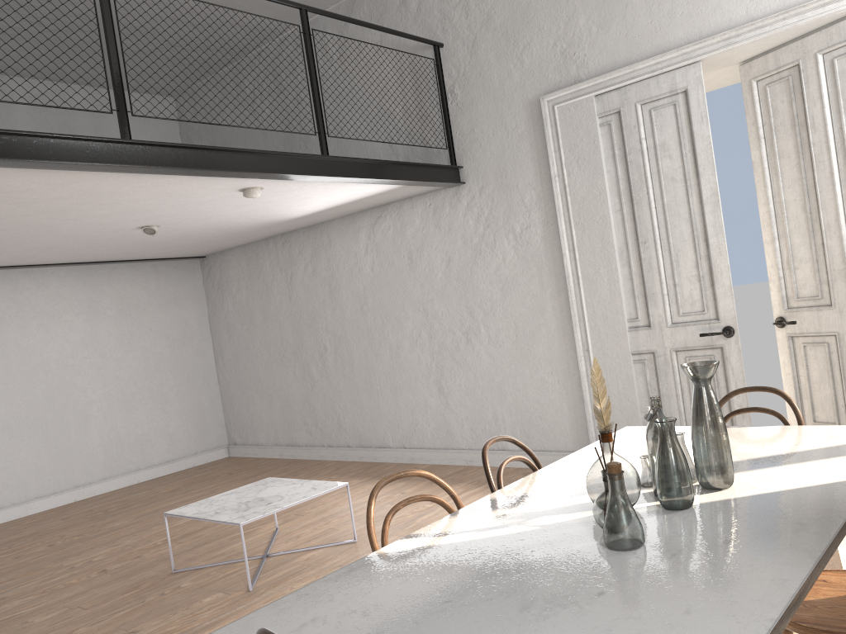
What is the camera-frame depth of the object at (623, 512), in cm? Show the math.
Edge pixels: (619, 461), (624, 551)
True size across the line of sight ~ 22.7 cm
Apparent size = sqrt((624 - 619)**2 + (551 - 461)**2) = 90 px
Focal length ~ 730 px
Depth = focal length * true size / apparent size = 730 * 22.7 / 90 = 184.1 cm
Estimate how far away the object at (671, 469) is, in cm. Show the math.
Edge pixels: (661, 418), (678, 510)
True size across the line of sight ~ 26.8 cm
Apparent size = sqrt((678 - 661)**2 + (510 - 418)**2) = 94 px
Depth = focal length * true size / apparent size = 730 * 26.8 / 94 = 208.1 cm
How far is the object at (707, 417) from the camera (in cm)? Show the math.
Edge pixels: (699, 360), (716, 489)
True size across the line of sight ~ 39.7 cm
Apparent size = sqrt((716 - 699)**2 + (489 - 360)**2) = 130 px
Depth = focal length * true size / apparent size = 730 * 39.7 / 130 = 222.9 cm
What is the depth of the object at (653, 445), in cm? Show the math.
Edge pixels: (659, 396), (652, 484)
True size across the line of sight ~ 27.0 cm
Apparent size = sqrt((659 - 652)**2 + (484 - 396)**2) = 88 px
Depth = focal length * true size / apparent size = 730 * 27.0 / 88 = 224.0 cm
